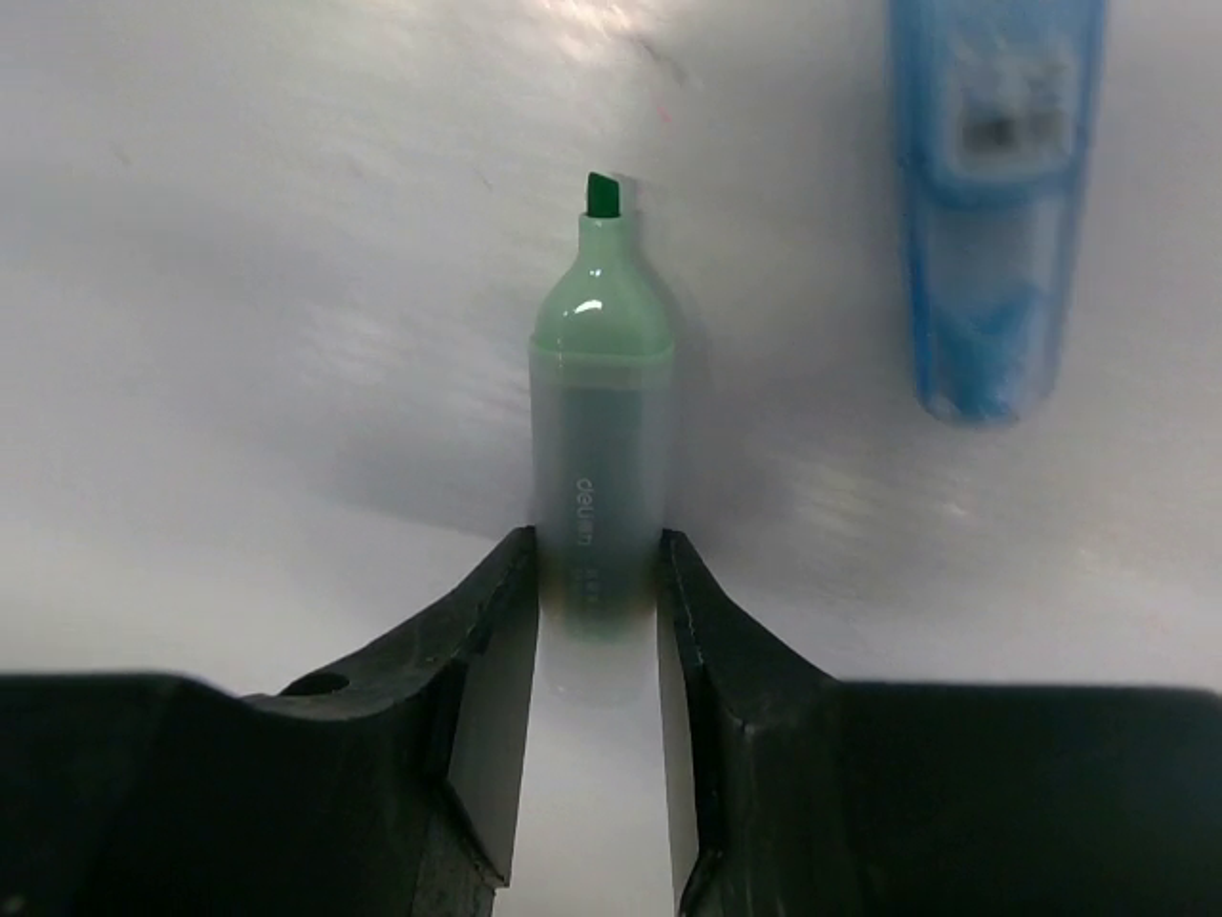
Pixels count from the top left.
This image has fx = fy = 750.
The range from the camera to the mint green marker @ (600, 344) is 11.6 centimeters.
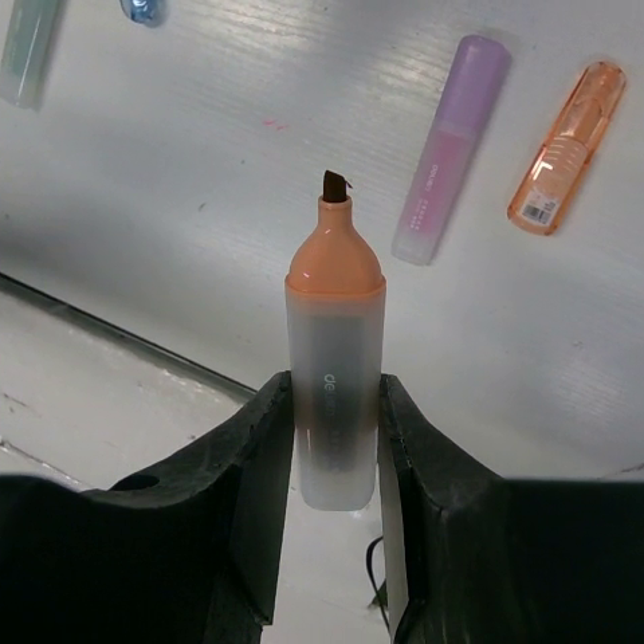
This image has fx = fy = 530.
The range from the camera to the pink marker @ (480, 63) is 25.5 centimeters.
